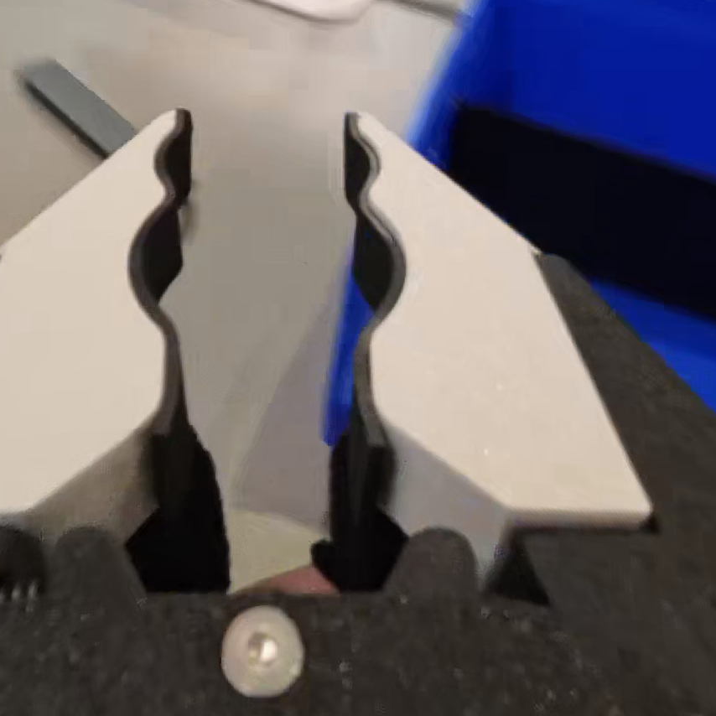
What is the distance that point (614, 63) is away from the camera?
15.49 inches

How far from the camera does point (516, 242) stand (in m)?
0.099

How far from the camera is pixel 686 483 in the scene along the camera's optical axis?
0.074 m

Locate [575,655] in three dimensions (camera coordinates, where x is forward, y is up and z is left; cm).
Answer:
(5.9, -2.0, -1.5)

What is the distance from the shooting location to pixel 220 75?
1.316 feet

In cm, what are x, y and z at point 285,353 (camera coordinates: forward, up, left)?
(29.2, 0.5, 3.2)

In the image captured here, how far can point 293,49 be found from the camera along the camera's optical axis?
43.3 centimetres

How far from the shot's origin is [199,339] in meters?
0.288

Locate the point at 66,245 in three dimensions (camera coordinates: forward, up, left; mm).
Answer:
(90, 16, 41)

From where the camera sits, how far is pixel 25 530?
6.5cm

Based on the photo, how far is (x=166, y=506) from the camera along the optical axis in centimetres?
24.4

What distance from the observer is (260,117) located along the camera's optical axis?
382mm
